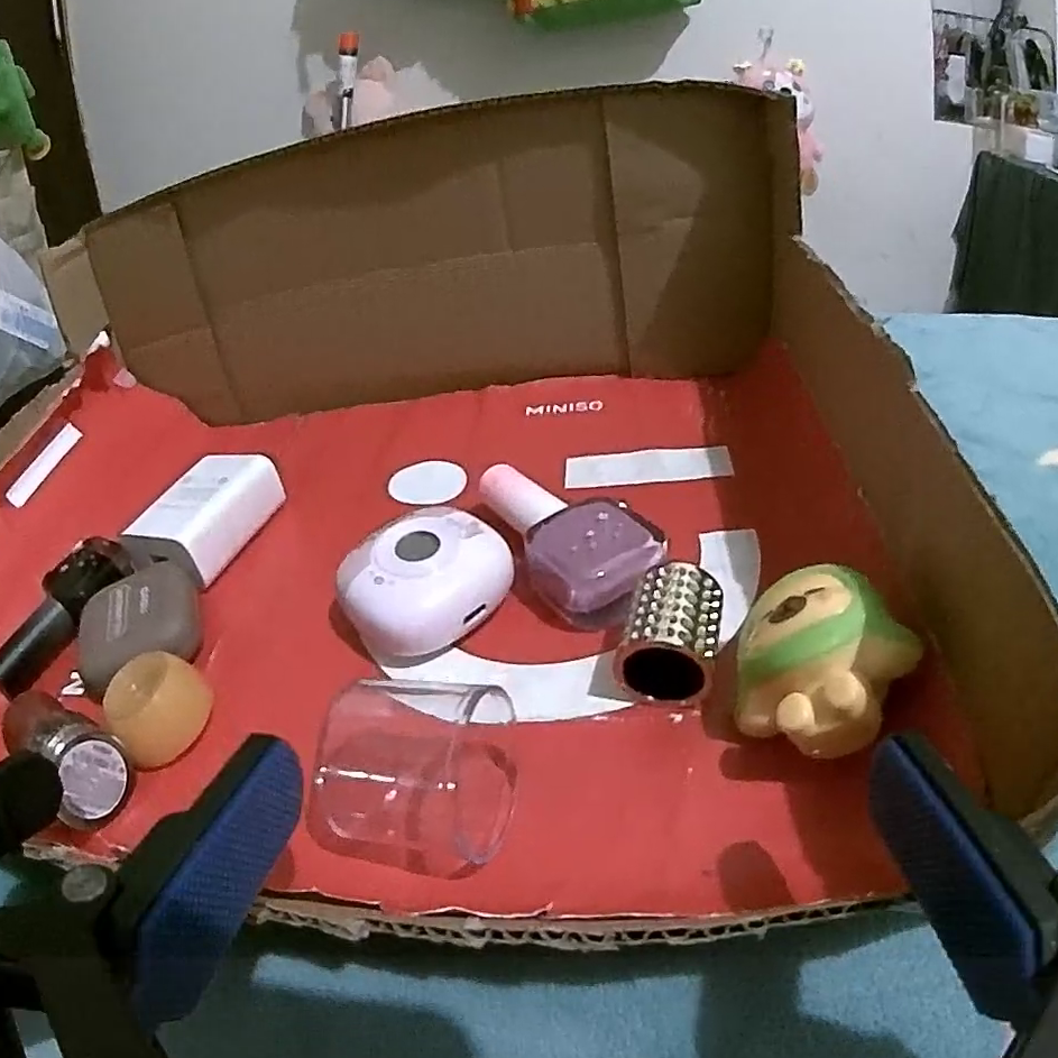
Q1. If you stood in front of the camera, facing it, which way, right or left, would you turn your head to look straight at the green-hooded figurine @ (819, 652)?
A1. left

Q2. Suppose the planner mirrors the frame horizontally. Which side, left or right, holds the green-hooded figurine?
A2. left

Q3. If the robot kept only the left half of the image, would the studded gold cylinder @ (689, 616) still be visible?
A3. no

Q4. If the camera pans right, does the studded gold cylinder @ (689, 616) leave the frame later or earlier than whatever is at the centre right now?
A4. later

